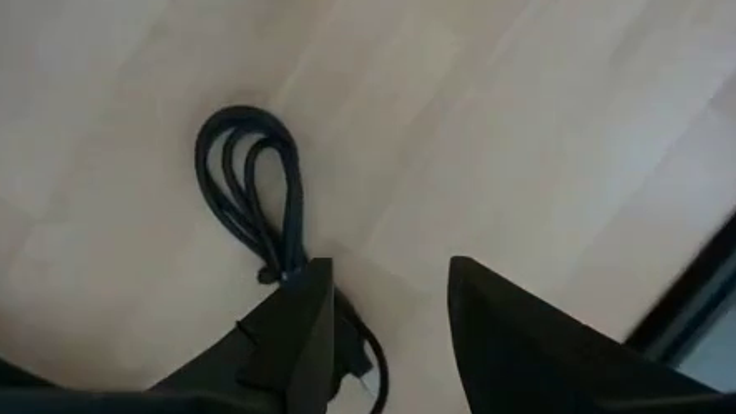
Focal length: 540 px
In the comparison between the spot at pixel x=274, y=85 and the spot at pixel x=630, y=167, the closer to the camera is the spot at pixel x=274, y=85.
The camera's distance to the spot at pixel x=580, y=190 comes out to 0.224 meters.
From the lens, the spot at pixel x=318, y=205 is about 0.205 meters away.
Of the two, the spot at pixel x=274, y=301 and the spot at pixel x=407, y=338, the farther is the spot at pixel x=407, y=338.
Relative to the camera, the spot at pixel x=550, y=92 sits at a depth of 0.208 meters.
